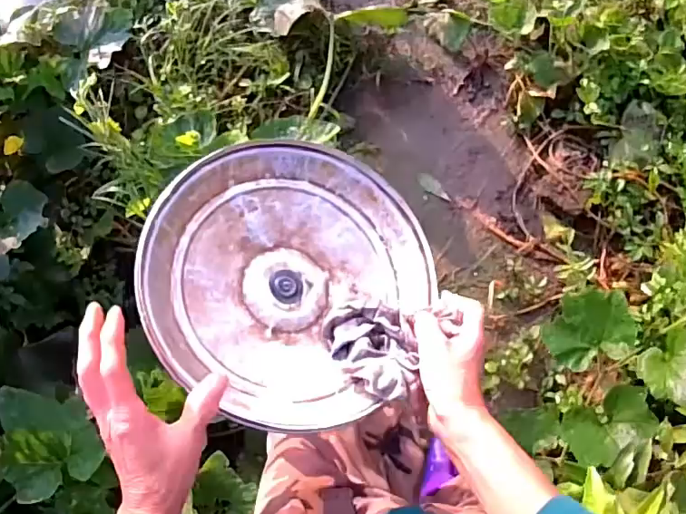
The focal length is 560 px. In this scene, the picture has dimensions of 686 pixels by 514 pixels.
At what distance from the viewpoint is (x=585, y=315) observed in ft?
3.258

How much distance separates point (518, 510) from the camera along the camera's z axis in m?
0.363

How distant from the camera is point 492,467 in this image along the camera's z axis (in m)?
0.383

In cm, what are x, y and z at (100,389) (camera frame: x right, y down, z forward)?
(-16.3, 8.7, 34.2)

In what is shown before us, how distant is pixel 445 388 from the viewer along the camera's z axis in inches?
16.84

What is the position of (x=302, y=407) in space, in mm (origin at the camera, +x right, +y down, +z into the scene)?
(-33, 123, 445)

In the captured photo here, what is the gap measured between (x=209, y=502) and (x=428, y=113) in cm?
105.3

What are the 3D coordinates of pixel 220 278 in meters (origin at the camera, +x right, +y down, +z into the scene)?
(-0.105, 0.018, 0.474)

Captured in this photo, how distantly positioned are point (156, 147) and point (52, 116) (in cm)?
39.1

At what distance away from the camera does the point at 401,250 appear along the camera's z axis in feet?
1.731

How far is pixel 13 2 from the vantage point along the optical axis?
112.5 cm

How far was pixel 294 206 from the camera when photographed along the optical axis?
20.40 inches

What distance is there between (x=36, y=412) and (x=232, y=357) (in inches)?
29.22

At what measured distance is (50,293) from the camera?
123.3 centimetres

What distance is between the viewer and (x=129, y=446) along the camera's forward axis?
33.7cm
